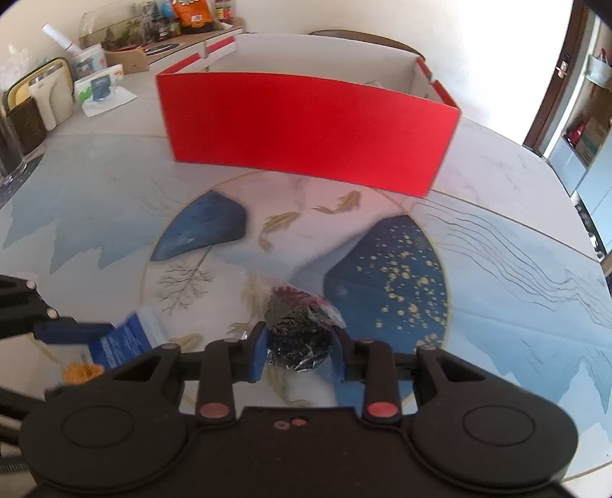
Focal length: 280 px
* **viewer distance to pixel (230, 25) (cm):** 79.5
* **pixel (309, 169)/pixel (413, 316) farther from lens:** pixel (309, 169)
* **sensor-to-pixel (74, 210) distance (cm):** 24.4
